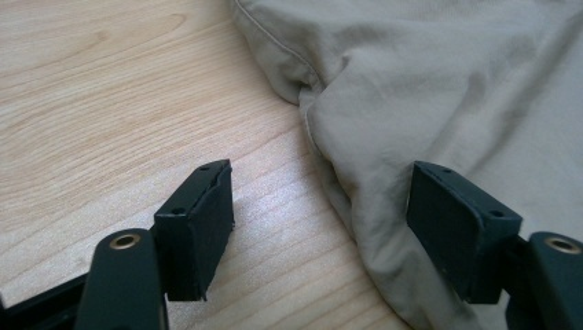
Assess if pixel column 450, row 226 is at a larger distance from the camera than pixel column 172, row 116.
no
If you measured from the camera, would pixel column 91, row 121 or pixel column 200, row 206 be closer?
Pixel column 200, row 206.
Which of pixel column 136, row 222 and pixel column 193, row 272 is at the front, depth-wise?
Looks like pixel column 193, row 272.
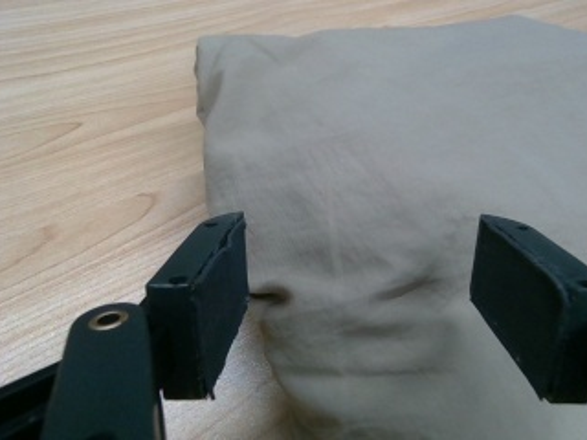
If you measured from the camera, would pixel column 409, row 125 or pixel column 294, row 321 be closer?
Pixel column 294, row 321.
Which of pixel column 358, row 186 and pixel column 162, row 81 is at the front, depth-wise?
Looks like pixel column 358, row 186.
